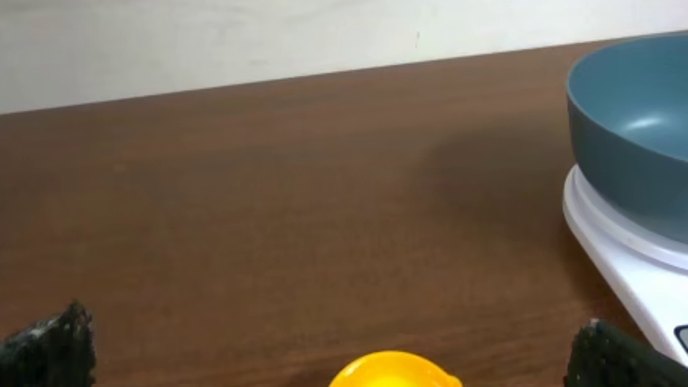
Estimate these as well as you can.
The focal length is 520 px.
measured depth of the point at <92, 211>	0.42 m
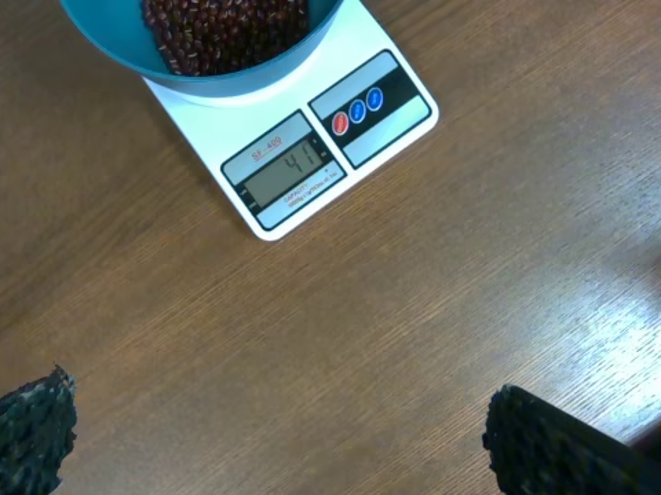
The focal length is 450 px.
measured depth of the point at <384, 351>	0.31 m
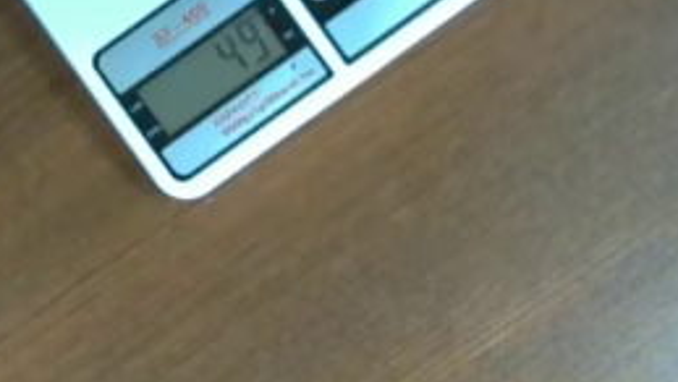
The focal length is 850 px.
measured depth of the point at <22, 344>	0.30 m
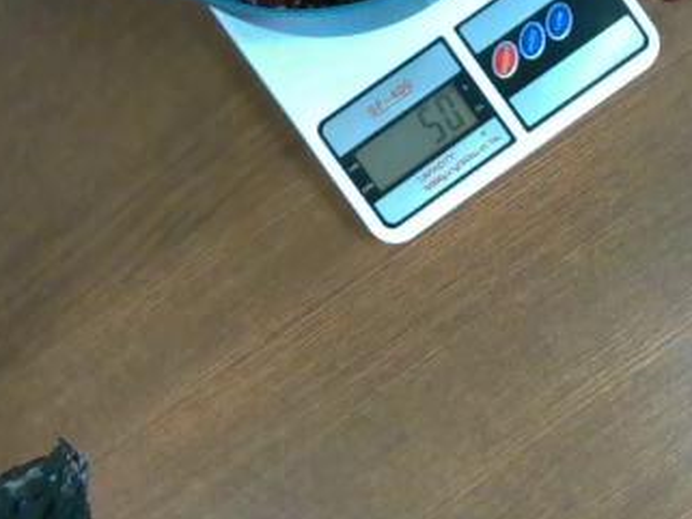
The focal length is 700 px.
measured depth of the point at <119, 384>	0.33 m
